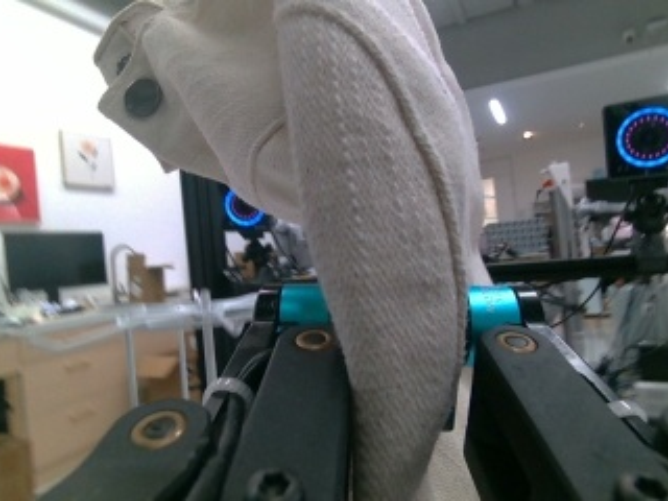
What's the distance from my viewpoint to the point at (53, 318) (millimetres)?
The point at (53, 318) sits about 2560mm away.
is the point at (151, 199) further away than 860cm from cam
no
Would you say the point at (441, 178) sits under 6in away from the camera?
yes
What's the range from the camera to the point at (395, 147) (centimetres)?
Depth: 6.9cm.
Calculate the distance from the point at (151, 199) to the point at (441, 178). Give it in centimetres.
That's roughly 405.5cm.
